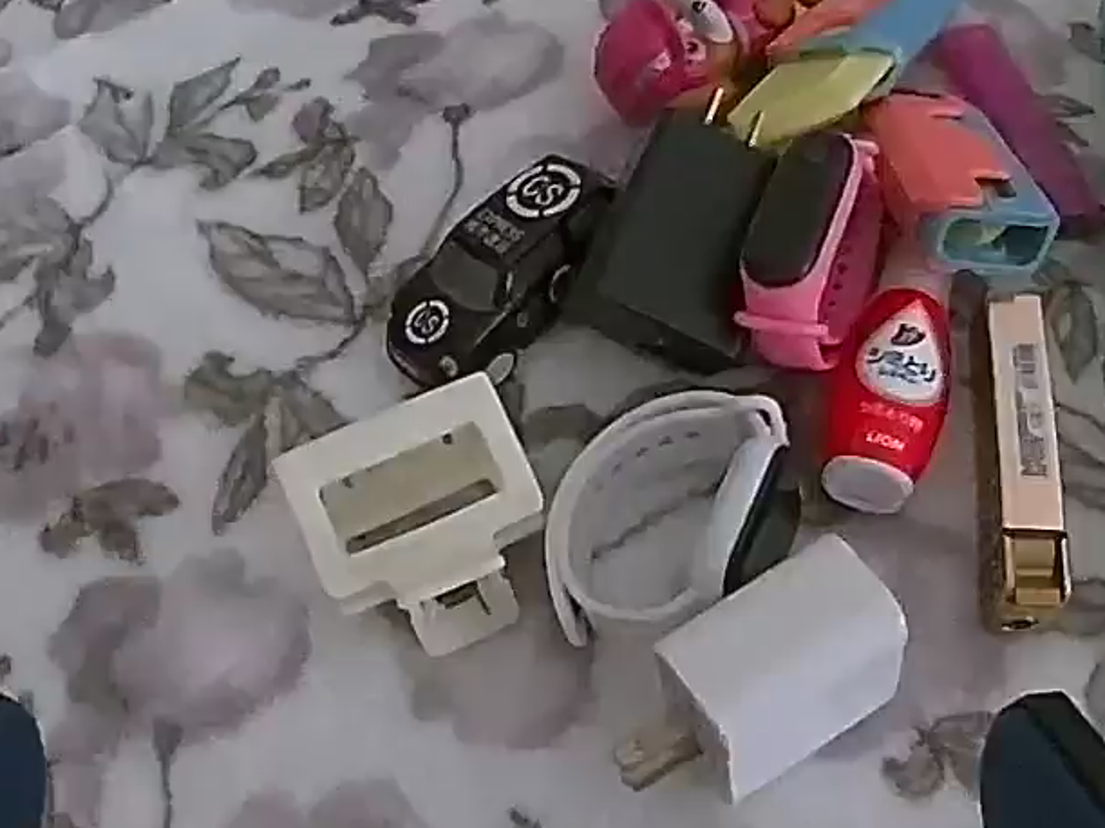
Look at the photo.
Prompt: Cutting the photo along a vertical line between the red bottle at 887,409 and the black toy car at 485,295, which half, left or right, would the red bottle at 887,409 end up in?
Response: right

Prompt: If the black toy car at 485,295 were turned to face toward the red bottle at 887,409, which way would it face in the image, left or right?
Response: right

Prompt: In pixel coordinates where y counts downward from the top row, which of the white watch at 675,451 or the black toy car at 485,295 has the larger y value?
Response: the white watch

